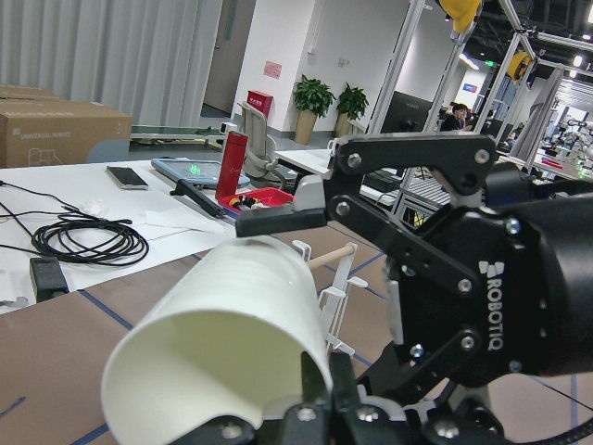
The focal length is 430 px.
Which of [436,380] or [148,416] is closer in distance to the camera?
[148,416]

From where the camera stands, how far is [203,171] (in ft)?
4.91

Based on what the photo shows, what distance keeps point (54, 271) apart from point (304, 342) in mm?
776

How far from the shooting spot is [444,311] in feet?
0.59

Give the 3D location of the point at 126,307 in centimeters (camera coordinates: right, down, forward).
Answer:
(-26.4, 12.7, 65.7)

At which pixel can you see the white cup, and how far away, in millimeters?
[222, 343], 174 millimeters

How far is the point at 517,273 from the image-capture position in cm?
17.4

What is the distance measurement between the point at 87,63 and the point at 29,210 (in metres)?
3.03

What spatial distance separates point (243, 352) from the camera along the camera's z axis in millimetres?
177

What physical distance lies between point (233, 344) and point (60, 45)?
3.85 metres

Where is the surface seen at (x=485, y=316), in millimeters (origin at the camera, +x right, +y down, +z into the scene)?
(78, 39, 179)

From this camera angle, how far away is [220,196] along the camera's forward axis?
1373 mm

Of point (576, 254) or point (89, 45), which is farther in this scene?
point (89, 45)

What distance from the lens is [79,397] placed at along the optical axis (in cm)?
49.0

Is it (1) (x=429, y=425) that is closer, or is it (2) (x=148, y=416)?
(1) (x=429, y=425)

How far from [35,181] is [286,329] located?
124.0 centimetres

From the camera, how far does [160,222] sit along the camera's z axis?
44.38 inches

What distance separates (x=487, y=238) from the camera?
0.17 m
